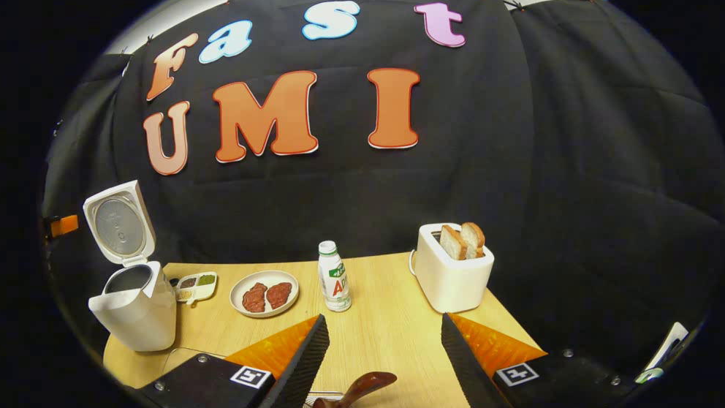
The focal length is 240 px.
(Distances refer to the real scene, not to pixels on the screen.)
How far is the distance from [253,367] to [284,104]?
74.6cm

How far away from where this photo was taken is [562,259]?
21.20 inches

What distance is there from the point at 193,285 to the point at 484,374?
33.01 inches

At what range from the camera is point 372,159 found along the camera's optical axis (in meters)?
0.724

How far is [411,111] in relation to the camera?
0.677 meters

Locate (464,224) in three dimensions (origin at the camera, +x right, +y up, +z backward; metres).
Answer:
(0.218, -0.049, -0.467)

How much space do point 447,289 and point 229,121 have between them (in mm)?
831

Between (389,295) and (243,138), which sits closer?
(389,295)

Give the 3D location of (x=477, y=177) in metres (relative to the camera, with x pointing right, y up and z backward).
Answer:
(0.403, 0.112, -0.753)

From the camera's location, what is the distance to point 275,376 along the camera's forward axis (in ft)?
0.221

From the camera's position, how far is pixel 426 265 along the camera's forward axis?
50.5 cm

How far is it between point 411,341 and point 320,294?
28.9 centimetres

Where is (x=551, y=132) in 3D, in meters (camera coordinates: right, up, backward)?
(0.648, 0.298, -0.587)

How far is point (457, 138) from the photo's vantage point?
0.708 m

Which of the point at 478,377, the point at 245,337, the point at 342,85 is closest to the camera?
the point at 478,377

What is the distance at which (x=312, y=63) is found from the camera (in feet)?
2.000

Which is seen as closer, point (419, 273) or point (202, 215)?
point (419, 273)

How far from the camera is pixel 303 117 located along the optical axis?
667mm

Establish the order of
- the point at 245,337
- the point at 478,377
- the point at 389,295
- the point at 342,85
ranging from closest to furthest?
1. the point at 478,377
2. the point at 245,337
3. the point at 389,295
4. the point at 342,85

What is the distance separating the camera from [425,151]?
0.722m

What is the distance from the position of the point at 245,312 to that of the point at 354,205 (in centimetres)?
49.7

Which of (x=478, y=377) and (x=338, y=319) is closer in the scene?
(x=478, y=377)

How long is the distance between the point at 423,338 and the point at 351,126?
0.667 m
